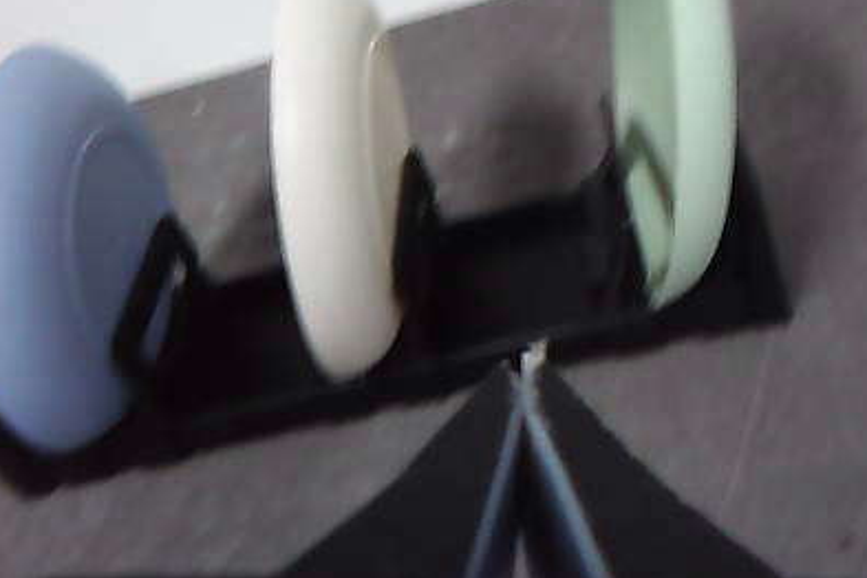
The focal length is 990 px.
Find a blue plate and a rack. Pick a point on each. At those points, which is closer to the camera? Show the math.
Blue plate: at (54, 239), depth ≈ 42.5 cm
Rack: at (510, 261), depth ≈ 54.1 cm
Comparison: 42.5 < 54.1
Closer to the camera: blue plate
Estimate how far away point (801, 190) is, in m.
0.52
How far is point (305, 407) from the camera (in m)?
0.49
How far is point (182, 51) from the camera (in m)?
0.82
